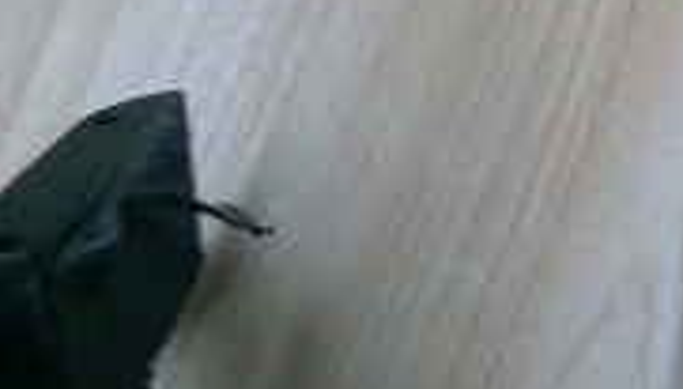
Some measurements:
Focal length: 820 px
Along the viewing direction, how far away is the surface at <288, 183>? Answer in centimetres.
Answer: 10.8cm, roughly.
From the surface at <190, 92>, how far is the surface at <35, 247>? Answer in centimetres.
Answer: Somewhere around 5.1cm.
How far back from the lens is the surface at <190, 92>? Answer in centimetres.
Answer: Estimated at 11.5cm.
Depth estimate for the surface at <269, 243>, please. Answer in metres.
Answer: Approximately 0.106m.
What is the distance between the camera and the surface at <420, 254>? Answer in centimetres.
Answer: That's 10.3cm.
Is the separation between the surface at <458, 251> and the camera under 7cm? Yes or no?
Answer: No
